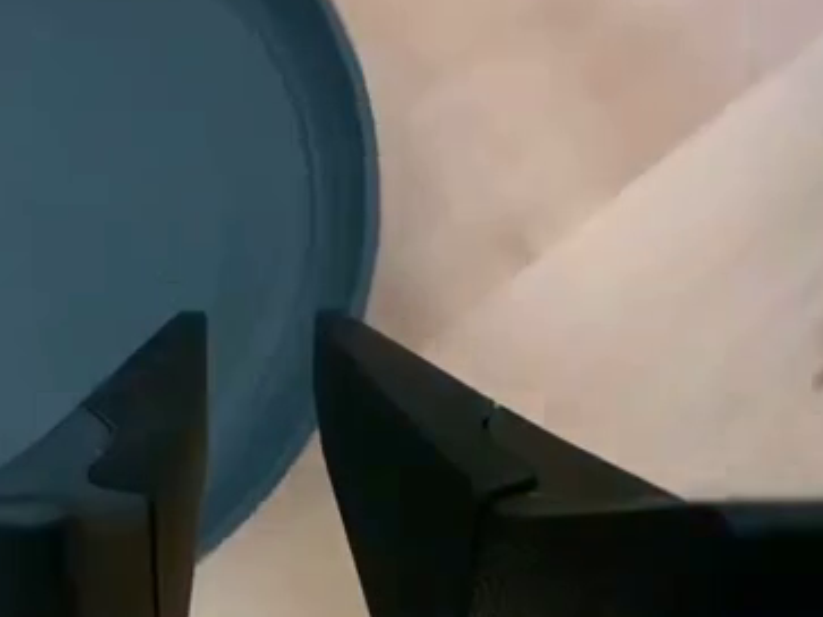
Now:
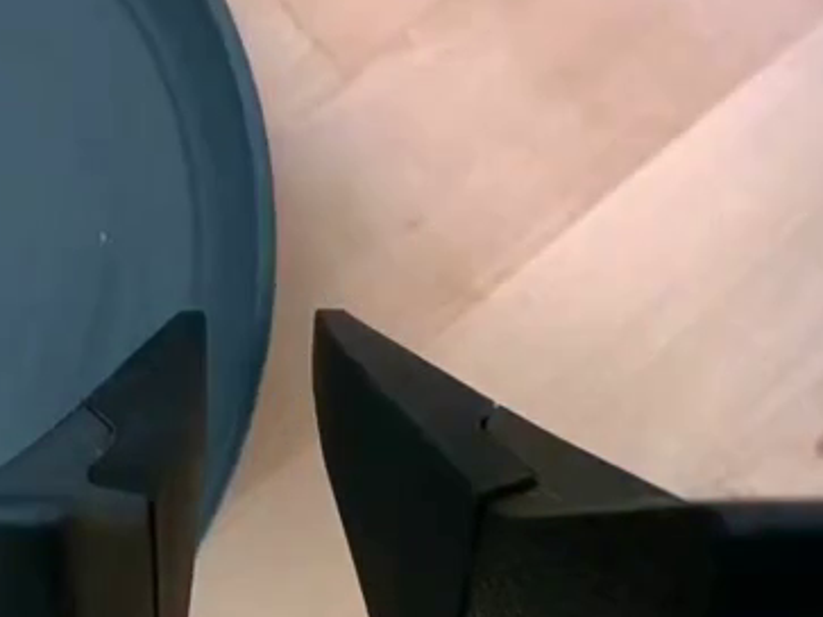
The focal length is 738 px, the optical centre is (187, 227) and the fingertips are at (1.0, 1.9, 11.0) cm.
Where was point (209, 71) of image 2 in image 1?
[327, 82]
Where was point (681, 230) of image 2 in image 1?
[692, 209]
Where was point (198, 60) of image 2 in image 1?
[317, 76]
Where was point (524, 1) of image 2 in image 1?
[567, 31]
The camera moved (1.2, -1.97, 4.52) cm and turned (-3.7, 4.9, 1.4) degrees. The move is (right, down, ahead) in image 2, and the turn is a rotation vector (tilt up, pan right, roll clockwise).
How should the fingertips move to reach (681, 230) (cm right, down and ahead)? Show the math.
Same point in image 1: (692, 209)
Lens distortion: small
Without the rotation = (692, 209) rotated by (3.7, -4.9, -1.4) degrees = (605, 152)
Disparity in y = 152 - 230 = -78 px
Pixels from centre = 152 - 227 = -75 px
Depth = (focal length * move down - pixels from centre * move ahead) / disparity = (738 * (-1.97) - (-75) * 4.52) / (-78) = (-1453.86 - (-339)) / (-78) = -1114.86 / (-78) = 14.3 cm
Right of the camera = (x - centre x) * depth / focal length = (681 - 187) * 14.3 / 738 = 9.6 cm
Down from the camera = (y - centre y) * depth / focal length = (230 - 227) * 14.3 / 738 = 0.1 cm
From the fingertips = (right, down, depth) - fingertips = (9.6, 0.1, 14.3) - (1.0, 1.9, 11.0) = (8.6, -1.8, 3.3) cm
Between the fingers? no
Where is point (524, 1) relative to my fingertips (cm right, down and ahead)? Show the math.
Same point in image 1: (567, 31)
Lens distortion: small
Without the rotation = (567, 31) rotated by (3.7, -4.9, -1.4) degrees = (491, -21)
Disparity in x = 491 - 524 = -33 px
Pixels from centre = 491 - 187 = 304 px
Depth = (focal length * move right - pixels from centre * move ahead) / disparity = (738 * 1.2 - 304 * 4.52) / (-33) = (885.6 - 1374.08) / (-33) = -488.48 / (-33) = 14.8 cm
Right of the camera = (x - centre x) * depth / focal length = (524 - 187) * 14.8 / 738 = 6.8 cm
Down from the camera = (y - centre y) * depth / focal length = (1 - 227) * 14.8 / 738 = -4.5 cm
From the fingertips = (right, down, depth) - fingertips = (6.8, -4.5, 14.8) - (1.0, 1.9, 11.0) = (5.8, -6.4, 3.8) cm
Between the fingers? no
